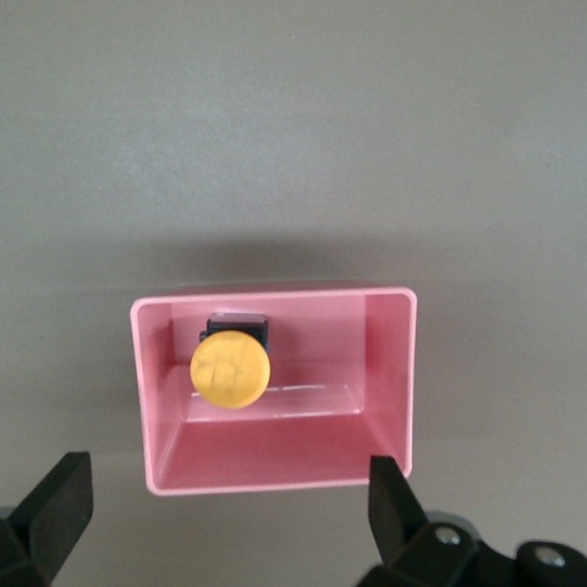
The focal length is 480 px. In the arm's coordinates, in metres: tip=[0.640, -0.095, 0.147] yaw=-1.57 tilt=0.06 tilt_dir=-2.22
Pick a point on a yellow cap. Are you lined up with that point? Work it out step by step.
Yellow cap: at (231, 366)
Going straight down, the gripper lands at: (236, 397)
Error right in the image ≈ -0.002 m
Error up in the image ≈ 0.015 m
Image right, in the arm's axes = (cos(yaw), sin(yaw)) = (cos(-1.57), sin(-1.57)) = (0.001, -1.000)
Image up, in the arm's axes = (-sin(yaw), cos(yaw)) = (1.000, 0.001)
Move = error right × image right + error up × image up = -0.002 × (0.001, -1.000) + 0.015 × (1.000, 0.001) = (0.015, 0.002) m
New position = tip + move = (0.640, -0.095) + (0.015, 0.002) = (0.655, -0.093) m
Length of the move = √(0.015² + 0.002²) = 0.015 m
Lined up (within 0.02 m)? 0.015 < 0.02, so yes
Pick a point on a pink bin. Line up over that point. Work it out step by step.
Pink bin: at (334, 406)
Going straight down, the gripper lands at: (236, 397)
Error right in the image ≈ 0.065 m
Error up in the image ≈ -0.040 m
Image right, in the arm's axes = (cos(yaw), sin(yaw)) = (cos(-1.57), sin(-1.57)) = (0.001, -1.000)
Image up, in the arm's axes = (-sin(yaw), cos(yaw)) = (1.000, 0.001)
Move = error right × image right + error up × image up = 0.065 × (0.001, -1.000) + (-0.040) × (1.000, 0.001) = (-0.040, -0.065) m
New position = tip + move = (0.640, -0.095) + (-0.040, -0.065) = (0.600, -0.160) m
Length of the move = √((-0.040)² + (-0.065)²) = 0.076 m
Lined up already (within 0.02 m)? 0.076 ≥ 0.02, so no
